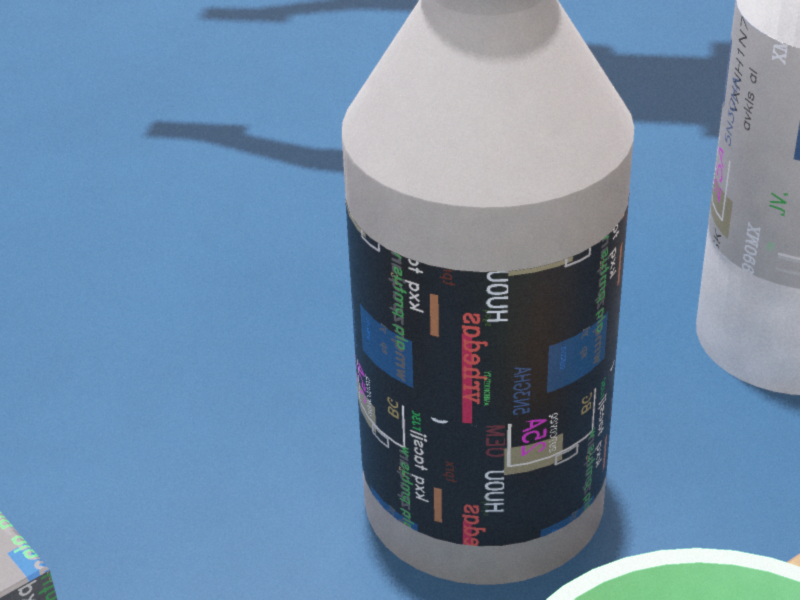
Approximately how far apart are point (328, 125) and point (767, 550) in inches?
10.26

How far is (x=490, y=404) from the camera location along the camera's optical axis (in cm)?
34.7

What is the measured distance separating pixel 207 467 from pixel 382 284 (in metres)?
0.113

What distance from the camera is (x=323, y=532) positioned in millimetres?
404

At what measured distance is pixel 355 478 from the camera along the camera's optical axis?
420mm

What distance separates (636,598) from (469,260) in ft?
0.329

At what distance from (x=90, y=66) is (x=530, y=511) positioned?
0.334 metres

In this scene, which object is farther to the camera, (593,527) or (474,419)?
(593,527)

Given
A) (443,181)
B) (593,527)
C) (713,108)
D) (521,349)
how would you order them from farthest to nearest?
(713,108) > (593,527) > (521,349) > (443,181)

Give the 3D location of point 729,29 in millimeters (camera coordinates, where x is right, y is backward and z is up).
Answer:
(142, -628, 117)

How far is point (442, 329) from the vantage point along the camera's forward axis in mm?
336

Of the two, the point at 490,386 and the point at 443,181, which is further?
the point at 490,386

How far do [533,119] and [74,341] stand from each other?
0.216 m

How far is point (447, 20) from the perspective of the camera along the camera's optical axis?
31.1 centimetres

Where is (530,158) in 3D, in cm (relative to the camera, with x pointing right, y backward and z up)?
(2.8, -31.2, 3.0)

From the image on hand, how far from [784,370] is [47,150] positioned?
295 millimetres

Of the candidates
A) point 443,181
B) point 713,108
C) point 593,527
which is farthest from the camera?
point 713,108

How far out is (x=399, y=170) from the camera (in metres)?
0.318

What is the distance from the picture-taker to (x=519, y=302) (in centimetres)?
32.9

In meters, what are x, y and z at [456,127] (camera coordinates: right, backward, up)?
(0.012, -0.312, 0.037)

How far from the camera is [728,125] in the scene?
413 mm

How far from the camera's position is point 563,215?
1.044ft

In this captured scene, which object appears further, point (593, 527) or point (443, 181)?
point (593, 527)
